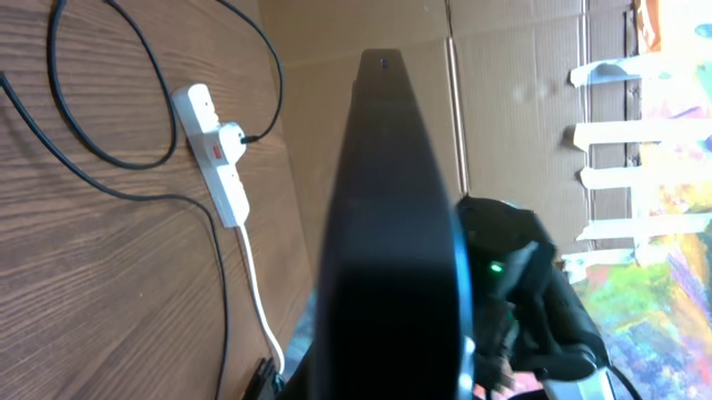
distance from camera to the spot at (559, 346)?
Around 0.265 m.
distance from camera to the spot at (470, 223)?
Around 0.238 m.
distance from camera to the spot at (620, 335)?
Around 0.997 m.
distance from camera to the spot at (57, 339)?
Around 0.264 m.
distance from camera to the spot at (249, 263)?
Around 0.589 m.
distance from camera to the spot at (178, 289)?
Around 0.410 m.
